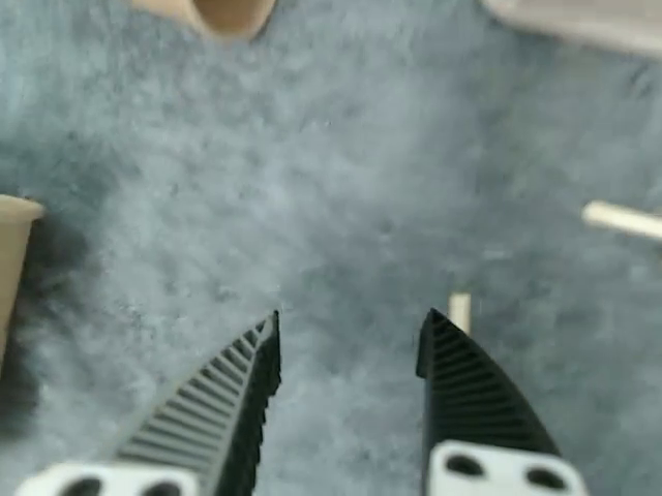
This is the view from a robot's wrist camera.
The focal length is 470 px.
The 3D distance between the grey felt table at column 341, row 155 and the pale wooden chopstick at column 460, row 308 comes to 2.5in.
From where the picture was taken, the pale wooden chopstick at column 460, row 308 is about 5.8in away.
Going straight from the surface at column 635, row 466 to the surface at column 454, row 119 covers 4.9in.
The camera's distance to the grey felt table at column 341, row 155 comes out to 6.1in.
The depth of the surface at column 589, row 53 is 6.0in.
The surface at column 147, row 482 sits 2.8in from the camera.
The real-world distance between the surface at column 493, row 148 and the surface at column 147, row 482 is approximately 5.3in.
